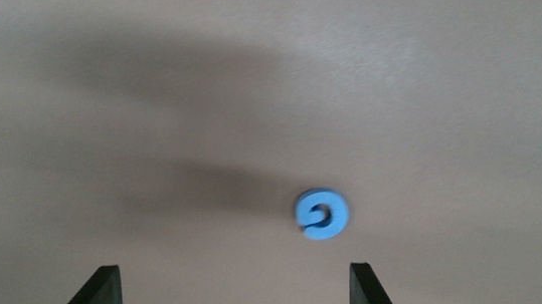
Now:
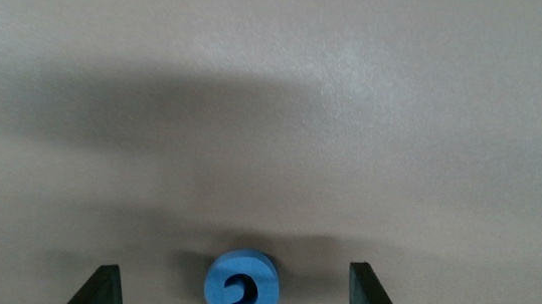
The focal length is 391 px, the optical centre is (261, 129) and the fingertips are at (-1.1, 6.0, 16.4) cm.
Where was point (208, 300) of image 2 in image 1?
[298, 219]
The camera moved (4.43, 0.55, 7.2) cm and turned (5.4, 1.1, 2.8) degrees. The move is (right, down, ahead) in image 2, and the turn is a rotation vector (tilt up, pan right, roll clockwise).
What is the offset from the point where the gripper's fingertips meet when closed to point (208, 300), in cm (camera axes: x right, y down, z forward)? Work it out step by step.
In image 1: (298, 219)
Lens distortion: small
Corrected for the turn = (298, 219) rotated by (-5.4, -1.1, -2.8) degrees = (297, 257)
Parallax in x = 297 - 208 = 89 px
Pixels from centre = 297 - 261 = 36 px
Depth = (focal length * move right - pixels from centre * move ahead) / parallax = (391 * 4.43 - 36 * 7.2) / 89 = (1732.13 - 259.2) / 89 = 1472.93 / 89 = 16.5 cm
Right of the camera = (x - centre x) * depth / focal length = (208 - 261) * 16.5 / 391 = -2.2 cm
Down from the camera = (y - centre y) * depth / focal length = (300 - 129) * 16.5 / 391 = 7.2 cm
Offset = (right, down, depth) - fingertips = (-2.2, 7.2, 16.5) - (-1.1, 6.0, 16.4) = (-1.1, 1.2, 0.1) cm
Between the fingers? maybe
